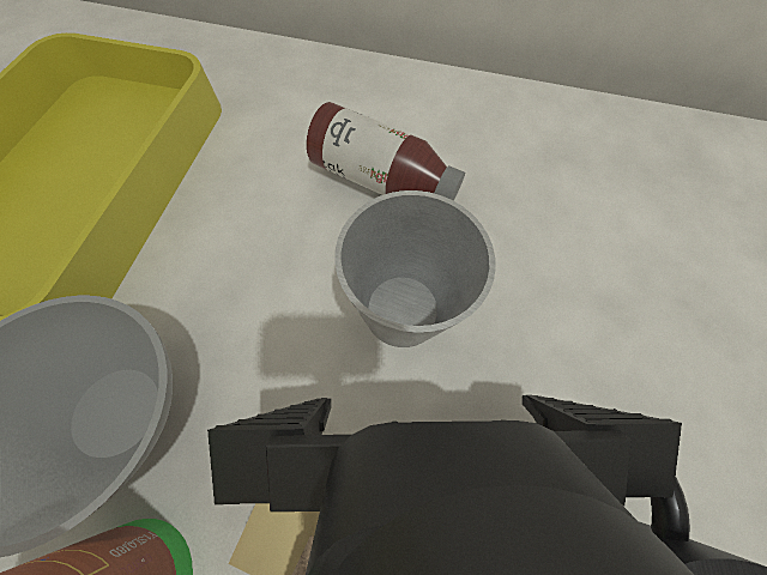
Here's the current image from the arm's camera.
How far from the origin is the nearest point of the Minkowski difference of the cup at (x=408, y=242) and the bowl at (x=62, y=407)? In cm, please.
10cm
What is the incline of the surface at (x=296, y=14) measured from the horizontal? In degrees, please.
90°
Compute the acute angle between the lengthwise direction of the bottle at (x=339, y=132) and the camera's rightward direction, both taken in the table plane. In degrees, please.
29°
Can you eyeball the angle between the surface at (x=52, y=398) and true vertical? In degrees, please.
37°
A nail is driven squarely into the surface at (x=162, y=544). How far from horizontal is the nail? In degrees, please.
1°
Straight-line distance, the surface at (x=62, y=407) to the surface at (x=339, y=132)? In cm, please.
25cm
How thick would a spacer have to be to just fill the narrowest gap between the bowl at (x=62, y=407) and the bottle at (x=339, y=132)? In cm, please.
16cm
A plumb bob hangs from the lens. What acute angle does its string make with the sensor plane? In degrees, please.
67°
